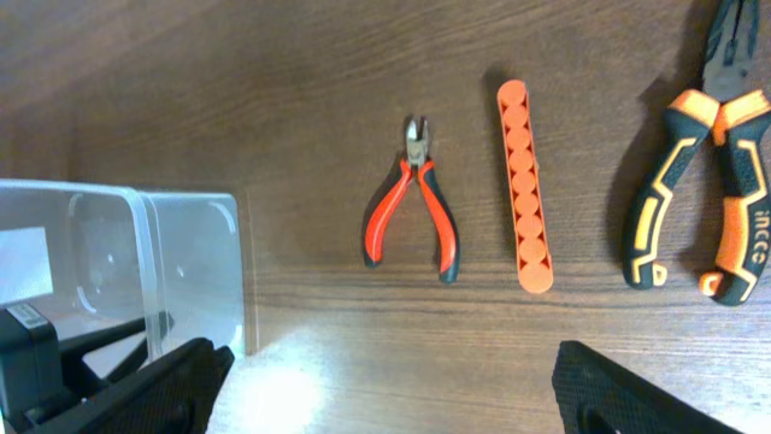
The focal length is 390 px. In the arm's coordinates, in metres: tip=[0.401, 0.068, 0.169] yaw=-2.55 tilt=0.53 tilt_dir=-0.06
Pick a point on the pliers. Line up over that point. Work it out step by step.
Pliers: at (416, 164)
Spot straight below the gripper: (499, 240)
Offset right in the picture: about -0.054 m
Offset up in the picture: about 0.050 m
Picture right, in the arm's axes = (cos(yaw), sin(yaw)) = (cos(-2.55), sin(-2.55)) = (-0.830, -0.558)
Picture up, in the arm's axes = (-sin(yaw), cos(yaw)) = (0.558, -0.830)
Move = offset right * picture right + offset up * picture up = -0.054 * (-0.830, -0.558) + 0.050 * (0.558, -0.830) = (0.073, -0.011) m
Goal = tip + move = (0.401, 0.068) + (0.073, -0.011) = (0.474, 0.057) m
Length of the move = sqrt(0.073^2 + (-0.011)^2) = 0.074 m
Already lined up (within 0.02 m)? 0.074 >= 0.02, so no
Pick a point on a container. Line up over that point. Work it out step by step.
Container: at (122, 253)
Spot straight below the gripper: (499, 240)
Offset right in the picture: about -0.393 m
Offset up in the picture: about -0.044 m
Picture right, in the arm's axes = (cos(yaw), sin(yaw)) = (cos(-2.55), sin(-2.55)) = (-0.830, -0.558)
Picture up, in the arm's axes = (-sin(yaw), cos(yaw)) = (0.558, -0.830)
Move = offset right * picture right + offset up * picture up = -0.393 * (-0.830, -0.558) + (-0.044) * (0.558, -0.830) = (0.302, 0.256) m
Goal = tip + move = (0.401, 0.068) + (0.302, 0.256) = (0.703, 0.324) m
Length of the move = sqrt(0.302^2 + 0.256^2) = 0.396 m
Already lined up (within 0.02 m)? 0.396 >= 0.02, so no
